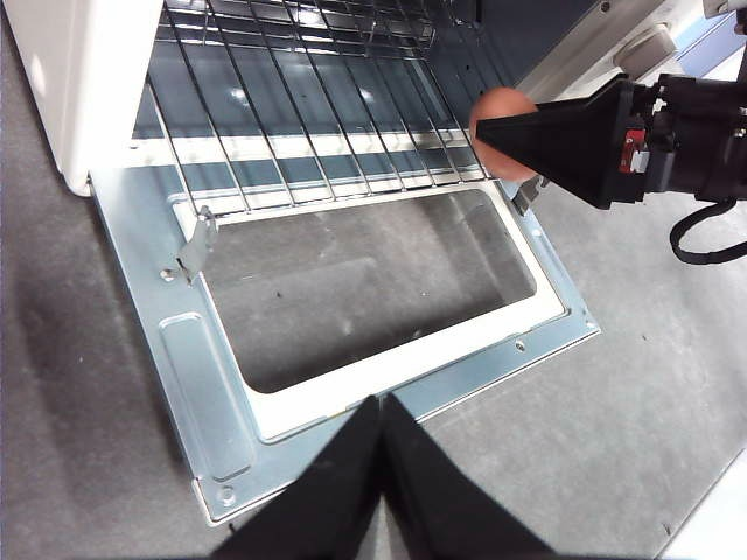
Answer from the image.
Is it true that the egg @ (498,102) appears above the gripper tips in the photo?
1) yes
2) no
1) yes
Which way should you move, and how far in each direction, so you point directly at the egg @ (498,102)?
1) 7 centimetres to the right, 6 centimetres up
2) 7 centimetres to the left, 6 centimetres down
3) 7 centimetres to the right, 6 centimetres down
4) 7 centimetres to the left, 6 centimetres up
1) 7 centimetres to the right, 6 centimetres up
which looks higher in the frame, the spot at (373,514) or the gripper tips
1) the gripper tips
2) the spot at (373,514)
1) the gripper tips
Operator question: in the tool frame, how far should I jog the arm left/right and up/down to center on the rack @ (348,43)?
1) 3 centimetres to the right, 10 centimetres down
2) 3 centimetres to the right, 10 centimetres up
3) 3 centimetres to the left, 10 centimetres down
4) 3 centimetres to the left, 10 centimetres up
4) 3 centimetres to the left, 10 centimetres up
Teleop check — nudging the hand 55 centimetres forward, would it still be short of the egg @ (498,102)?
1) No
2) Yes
1) No
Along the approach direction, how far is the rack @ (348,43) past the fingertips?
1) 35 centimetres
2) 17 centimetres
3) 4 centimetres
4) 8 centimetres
1) 35 centimetres
